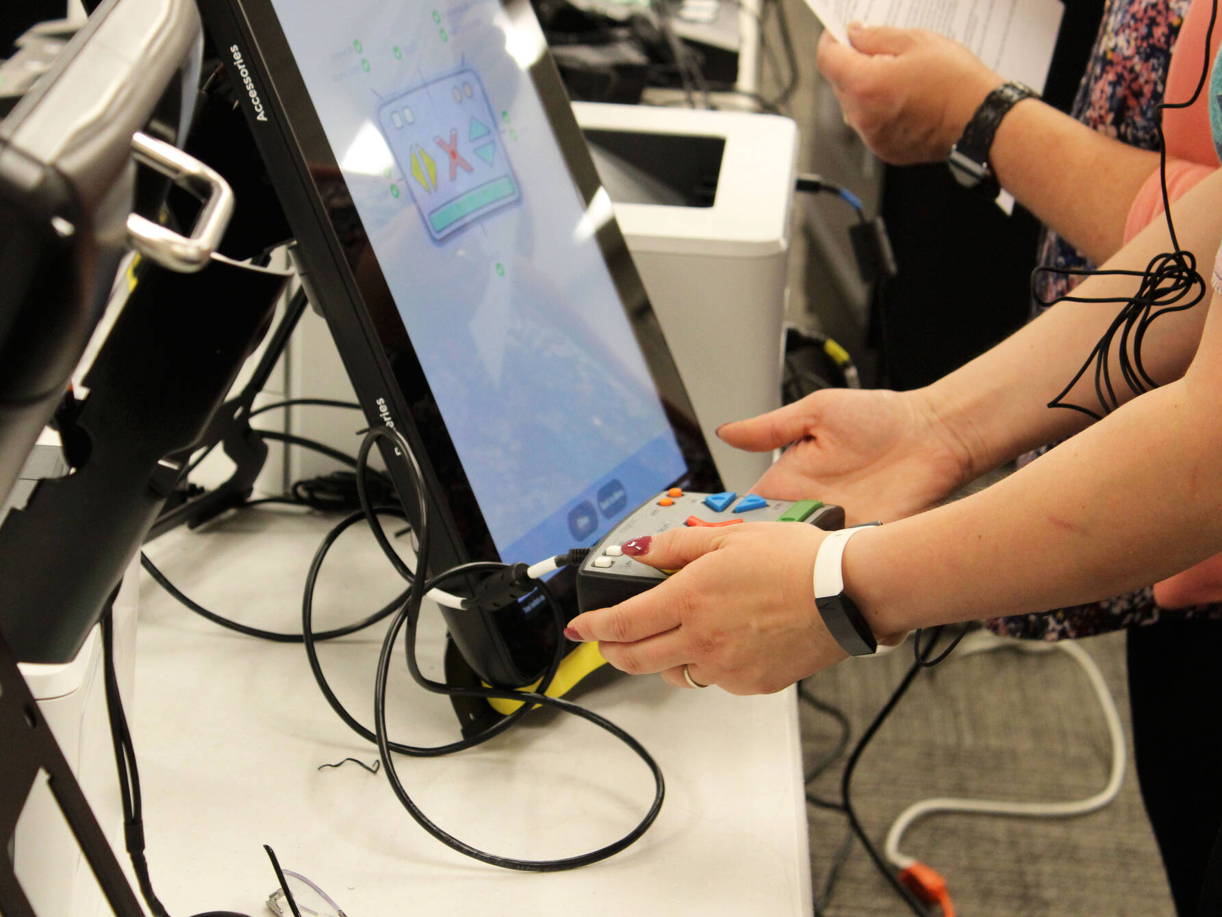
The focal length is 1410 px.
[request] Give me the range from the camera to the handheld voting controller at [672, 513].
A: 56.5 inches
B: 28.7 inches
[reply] B: 28.7 inches
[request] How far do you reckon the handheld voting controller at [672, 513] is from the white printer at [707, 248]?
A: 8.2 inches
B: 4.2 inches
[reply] A: 8.2 inches
